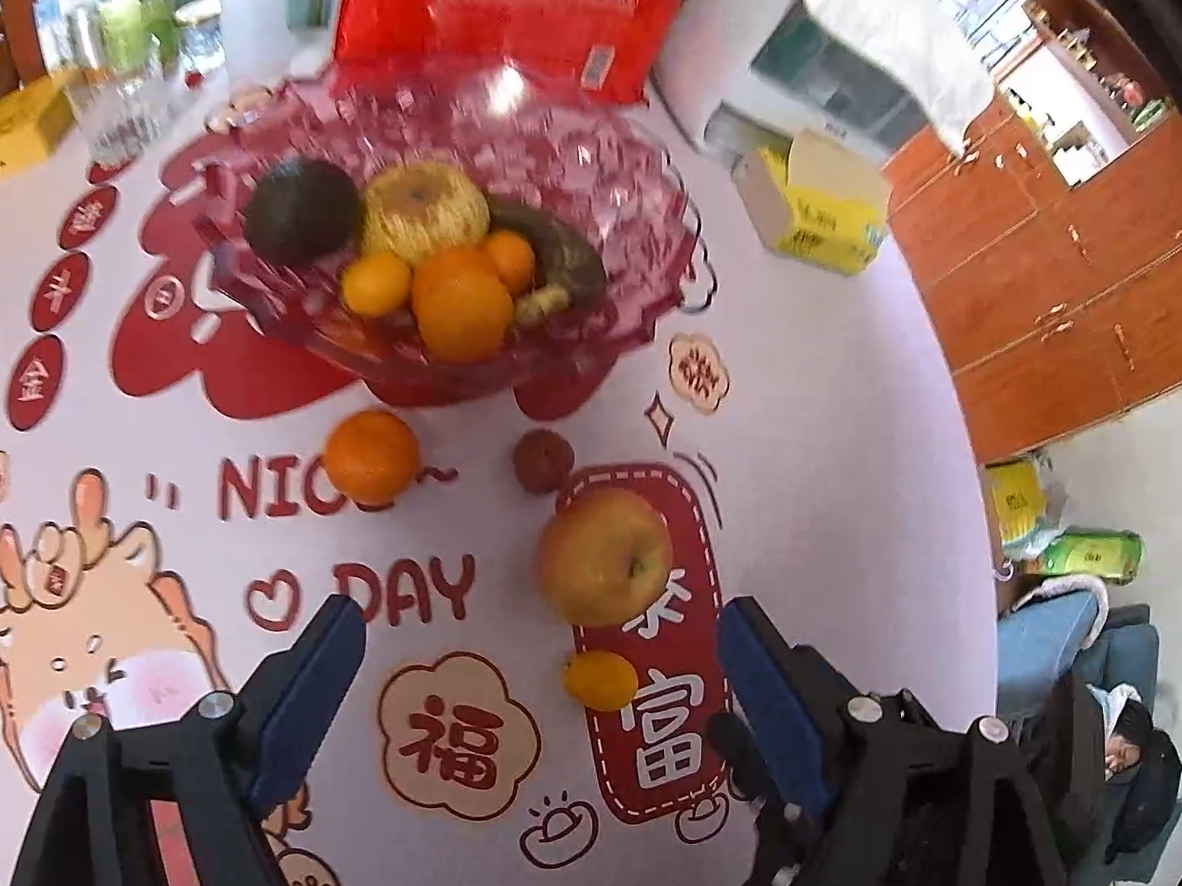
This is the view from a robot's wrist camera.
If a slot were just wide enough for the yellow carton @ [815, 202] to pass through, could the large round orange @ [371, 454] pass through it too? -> yes
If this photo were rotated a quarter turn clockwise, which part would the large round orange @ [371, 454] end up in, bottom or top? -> top
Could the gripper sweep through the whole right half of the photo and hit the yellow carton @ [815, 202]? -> yes
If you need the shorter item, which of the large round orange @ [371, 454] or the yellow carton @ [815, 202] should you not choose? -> the yellow carton
